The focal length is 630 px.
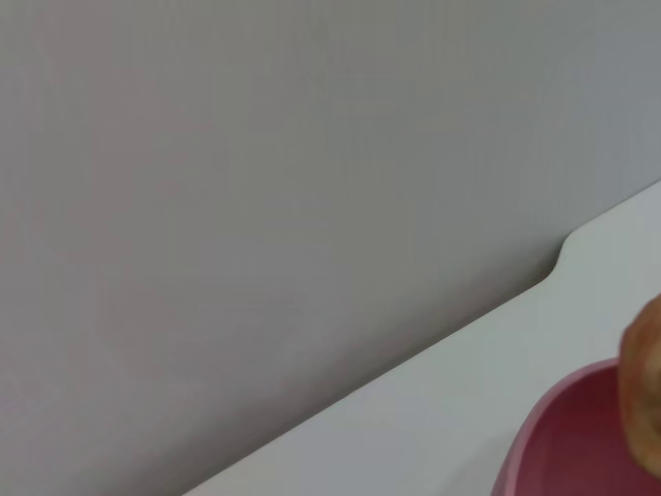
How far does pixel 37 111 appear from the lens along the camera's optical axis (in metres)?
0.233

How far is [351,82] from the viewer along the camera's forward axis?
0.298 m

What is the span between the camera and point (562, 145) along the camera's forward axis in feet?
1.344

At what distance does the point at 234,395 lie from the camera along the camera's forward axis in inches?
14.49

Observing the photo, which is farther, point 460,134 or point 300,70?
point 460,134

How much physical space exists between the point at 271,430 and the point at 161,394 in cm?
9.1

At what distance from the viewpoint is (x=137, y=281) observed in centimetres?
29.3

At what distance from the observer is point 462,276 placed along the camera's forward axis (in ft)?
1.397

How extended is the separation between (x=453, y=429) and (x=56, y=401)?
8.28 inches

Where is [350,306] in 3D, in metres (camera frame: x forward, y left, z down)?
(0.382, -0.016, 0.034)

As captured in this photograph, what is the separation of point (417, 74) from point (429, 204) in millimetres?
83

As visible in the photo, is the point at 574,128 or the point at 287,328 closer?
the point at 287,328

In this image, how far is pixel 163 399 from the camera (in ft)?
1.117

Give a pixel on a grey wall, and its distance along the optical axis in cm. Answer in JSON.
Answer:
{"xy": [258, 208], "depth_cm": 30.8}

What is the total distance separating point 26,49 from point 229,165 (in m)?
0.095

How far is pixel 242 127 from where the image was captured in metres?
0.280

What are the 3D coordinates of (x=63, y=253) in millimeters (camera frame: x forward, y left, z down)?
(267, 110, 1)

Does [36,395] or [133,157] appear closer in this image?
[133,157]
